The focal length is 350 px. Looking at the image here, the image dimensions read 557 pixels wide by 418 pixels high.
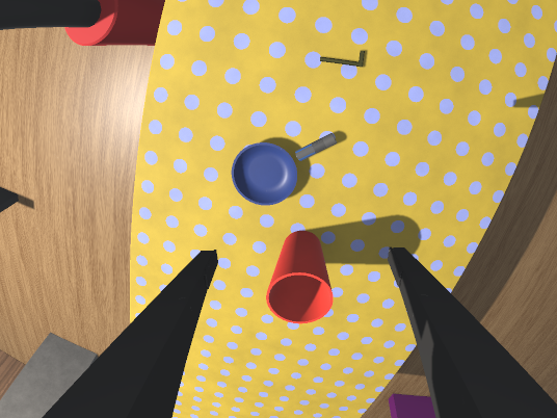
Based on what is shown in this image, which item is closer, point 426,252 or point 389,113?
point 389,113

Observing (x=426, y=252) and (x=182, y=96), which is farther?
(x=426, y=252)

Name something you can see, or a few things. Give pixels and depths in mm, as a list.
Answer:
- bowl (264, 174): 432 mm
- battery (315, 147): 402 mm
- cup (300, 290): 434 mm
- hex key (345, 61): 365 mm

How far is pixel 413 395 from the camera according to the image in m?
1.691

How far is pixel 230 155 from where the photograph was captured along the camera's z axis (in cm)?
43.0

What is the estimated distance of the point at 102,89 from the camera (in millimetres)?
1123

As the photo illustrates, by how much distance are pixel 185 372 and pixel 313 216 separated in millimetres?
432

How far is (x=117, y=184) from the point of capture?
128.2 cm

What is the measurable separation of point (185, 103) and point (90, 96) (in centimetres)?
99.1

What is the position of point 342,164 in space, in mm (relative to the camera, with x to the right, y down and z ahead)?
(79, -55, 422)

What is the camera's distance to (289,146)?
418 mm

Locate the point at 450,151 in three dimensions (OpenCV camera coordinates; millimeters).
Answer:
(220, -73, 400)

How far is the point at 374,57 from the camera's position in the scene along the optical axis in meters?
0.363

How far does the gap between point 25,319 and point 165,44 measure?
7.422 ft

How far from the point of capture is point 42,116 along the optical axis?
1184mm

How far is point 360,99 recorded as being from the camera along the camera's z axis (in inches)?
15.19

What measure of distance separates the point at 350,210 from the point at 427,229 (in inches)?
4.54
